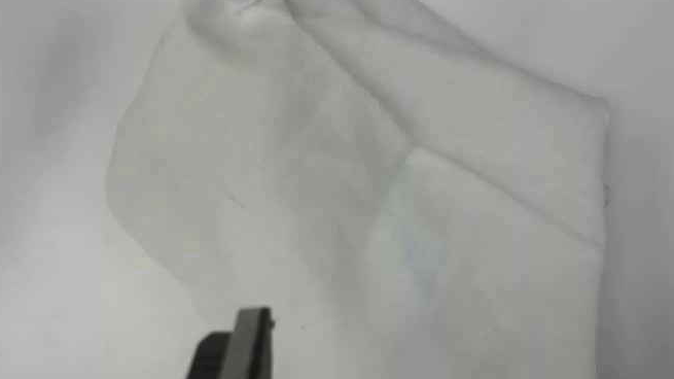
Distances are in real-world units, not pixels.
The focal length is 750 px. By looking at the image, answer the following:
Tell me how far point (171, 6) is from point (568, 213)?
20.9 cm

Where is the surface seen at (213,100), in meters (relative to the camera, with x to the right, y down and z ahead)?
(-0.047, -0.033, 0.289)

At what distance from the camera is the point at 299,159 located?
0.295 meters

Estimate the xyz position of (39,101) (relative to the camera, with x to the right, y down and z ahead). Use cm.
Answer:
(-14.9, -4.4, 38.1)

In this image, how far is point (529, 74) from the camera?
1.061 ft

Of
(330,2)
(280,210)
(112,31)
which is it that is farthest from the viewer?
(112,31)

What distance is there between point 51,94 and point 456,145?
20.4cm

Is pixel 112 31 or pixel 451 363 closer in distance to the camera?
pixel 451 363

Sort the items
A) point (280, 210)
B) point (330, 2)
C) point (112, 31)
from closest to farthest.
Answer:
1. point (280, 210)
2. point (330, 2)
3. point (112, 31)

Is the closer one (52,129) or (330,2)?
(330,2)

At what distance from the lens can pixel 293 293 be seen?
0.982 ft

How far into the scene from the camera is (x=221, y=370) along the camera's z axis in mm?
131

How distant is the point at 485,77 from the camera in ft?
1.052

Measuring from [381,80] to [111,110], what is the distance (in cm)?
14.3

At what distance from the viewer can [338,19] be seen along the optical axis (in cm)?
31.8

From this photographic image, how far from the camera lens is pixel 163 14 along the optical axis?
1.220 ft

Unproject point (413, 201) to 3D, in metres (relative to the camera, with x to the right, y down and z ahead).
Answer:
(0.032, 0.005, 0.314)

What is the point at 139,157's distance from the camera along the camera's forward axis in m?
0.307

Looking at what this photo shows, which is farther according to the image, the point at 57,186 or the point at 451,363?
the point at 57,186

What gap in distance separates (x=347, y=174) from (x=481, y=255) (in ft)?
0.216

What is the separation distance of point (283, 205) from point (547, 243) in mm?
110

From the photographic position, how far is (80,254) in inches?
15.07

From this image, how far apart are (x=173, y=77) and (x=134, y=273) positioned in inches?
5.13
